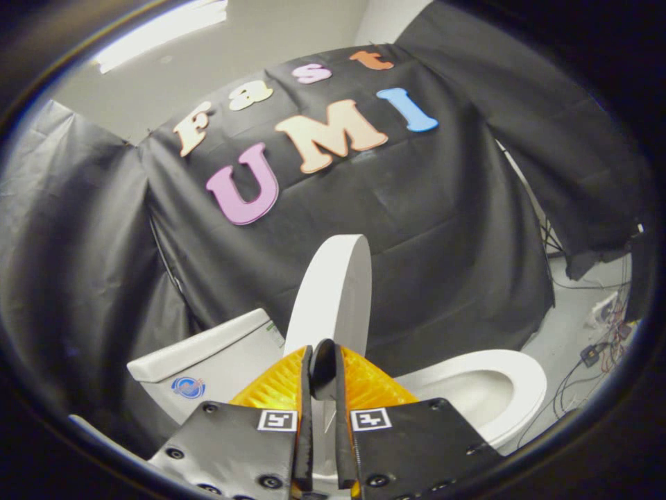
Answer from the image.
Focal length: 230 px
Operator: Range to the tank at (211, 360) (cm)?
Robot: 28.6
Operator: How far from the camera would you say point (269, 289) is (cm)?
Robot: 81.7
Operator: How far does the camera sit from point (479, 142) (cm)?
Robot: 71.1
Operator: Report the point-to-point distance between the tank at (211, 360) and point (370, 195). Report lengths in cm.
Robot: 71.0
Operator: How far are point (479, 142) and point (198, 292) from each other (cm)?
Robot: 136.4
